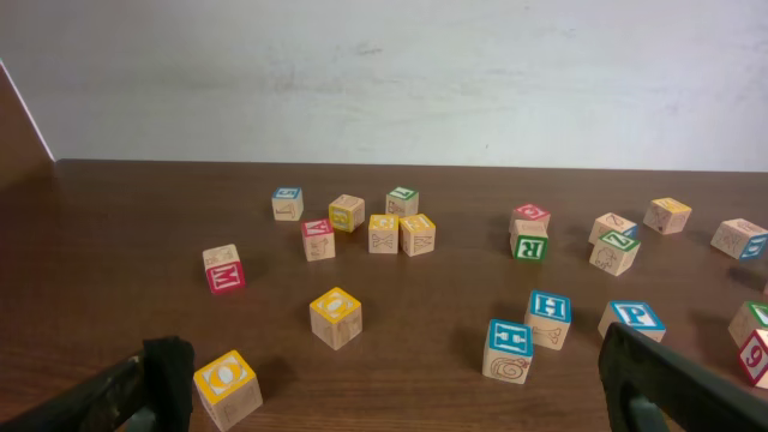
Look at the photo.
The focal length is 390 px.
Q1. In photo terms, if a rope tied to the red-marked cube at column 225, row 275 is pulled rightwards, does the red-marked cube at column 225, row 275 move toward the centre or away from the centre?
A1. toward the centre

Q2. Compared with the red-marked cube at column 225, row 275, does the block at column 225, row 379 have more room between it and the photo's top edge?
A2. yes

